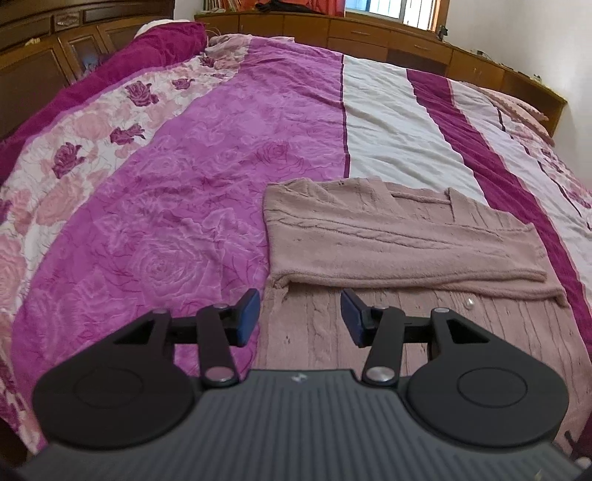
Relative to the camera, the bed cover at (166, 207) sits at a depth of 367 mm.
As far as I can tell, the dusty pink knitted sweater at (389, 241) is 334 mm from the camera.
The extra depth of the point at (188, 99) over the point at (514, 186) is 207 mm.
Given the point at (180, 11) and the point at (218, 259), the farther one from the lens is the point at (180, 11).
